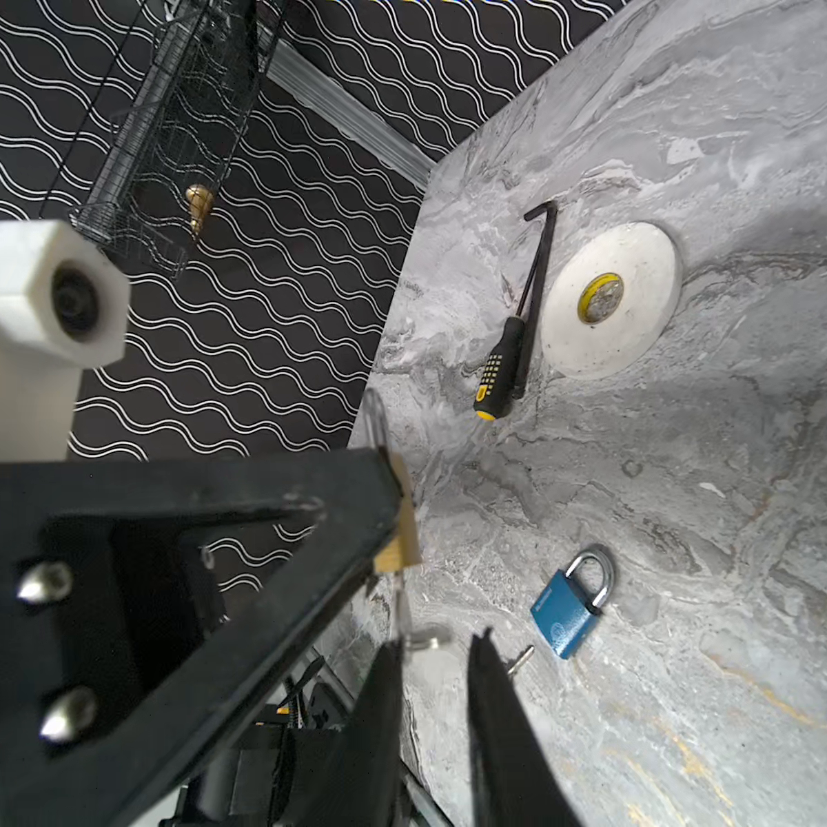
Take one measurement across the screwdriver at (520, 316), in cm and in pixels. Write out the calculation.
Real span ≈ 21.8 cm
Opposite edges: (492, 420), (552, 201)
Span in the image = √((552 - 492)² + (420 - 201)²) = 227 px
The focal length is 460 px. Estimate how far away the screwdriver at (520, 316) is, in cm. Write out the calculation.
Distance from the camera = focal length · real span / span in the image = 460 · 21.8 / 227 = 44.2 cm
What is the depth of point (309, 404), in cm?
72.5
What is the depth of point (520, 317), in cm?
43.4
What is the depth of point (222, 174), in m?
0.624
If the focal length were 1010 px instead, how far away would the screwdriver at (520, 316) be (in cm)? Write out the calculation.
Distance from the camera = focal length · real span / span in the image = 1010 · 21.8 / 227 = 97.0 cm
